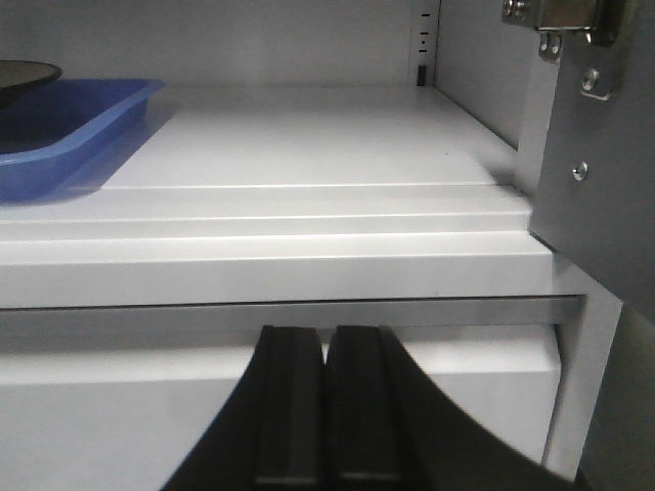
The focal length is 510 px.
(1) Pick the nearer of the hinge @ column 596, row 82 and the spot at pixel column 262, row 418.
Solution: The spot at pixel column 262, row 418, I think.
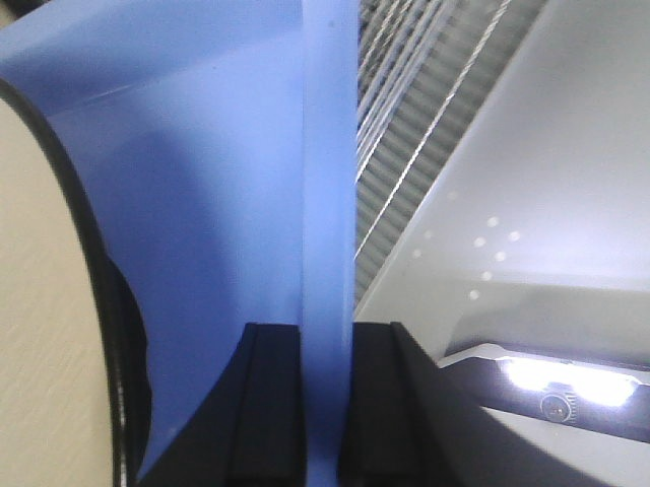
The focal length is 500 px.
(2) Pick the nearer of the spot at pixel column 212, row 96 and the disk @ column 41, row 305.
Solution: The disk @ column 41, row 305, I think.
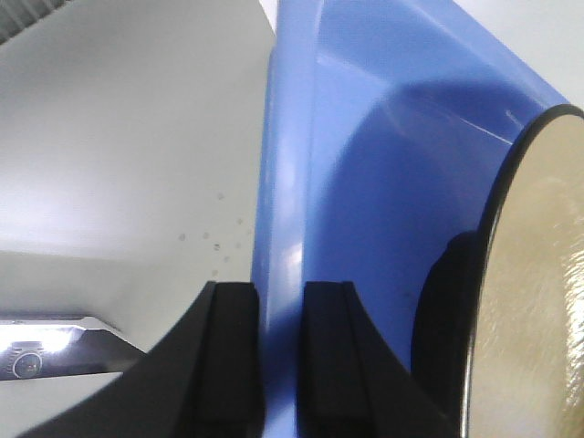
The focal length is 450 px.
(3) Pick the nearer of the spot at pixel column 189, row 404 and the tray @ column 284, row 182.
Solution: The spot at pixel column 189, row 404, I think.
